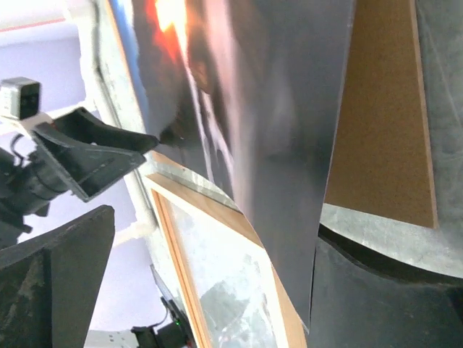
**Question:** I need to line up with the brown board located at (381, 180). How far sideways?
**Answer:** right: 0.078 metres

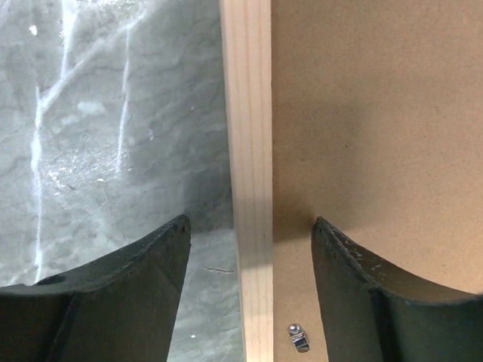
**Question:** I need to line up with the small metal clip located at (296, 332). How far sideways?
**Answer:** right: 0.025 metres

